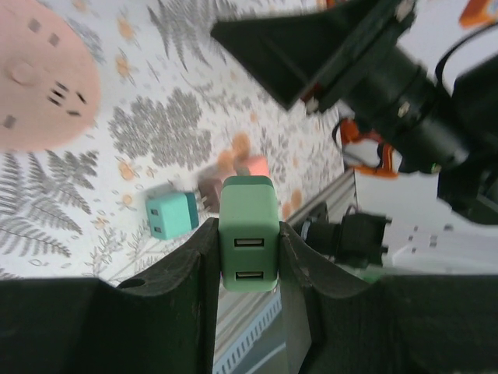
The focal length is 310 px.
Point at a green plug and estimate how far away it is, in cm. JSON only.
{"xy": [250, 225], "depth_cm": 12.6}
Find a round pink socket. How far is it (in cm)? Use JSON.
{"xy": [49, 74], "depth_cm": 20.7}
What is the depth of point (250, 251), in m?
0.129
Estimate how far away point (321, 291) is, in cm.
6.2
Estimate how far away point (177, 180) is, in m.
0.336
